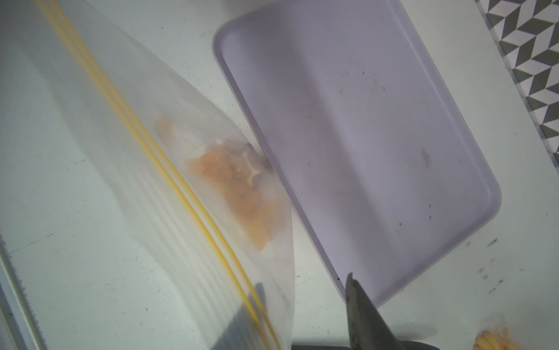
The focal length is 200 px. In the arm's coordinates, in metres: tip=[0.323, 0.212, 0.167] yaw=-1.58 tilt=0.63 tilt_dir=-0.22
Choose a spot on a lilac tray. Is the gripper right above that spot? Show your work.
Lilac tray: at (362, 130)
Going straight down, the gripper lands at: (269, 242)
Offset right in the image ~ 0.128 m
Offset up in the image ~ 0.145 m
Image right, in the arm's axes = (cos(yaw), sin(yaw)) = (cos(-1.58), sin(-1.58)) = (-0.009, -1.000)
Image up, in the arm's axes = (-sin(yaw), cos(yaw)) = (1.000, -0.009)
Move = offset right * image right + offset up * image up = 0.128 * (-0.009, -1.000) + 0.145 * (1.000, -0.009) = (0.144, -0.129) m
New position = tip + move = (0.323, 0.212) + (0.144, -0.129) = (0.467, 0.083) m
Distance to move = sqrt(0.144**2 + (-0.129)**2) = 0.193 m
Lined up (within 0.02 m)? 0.193 >= 0.02, so no
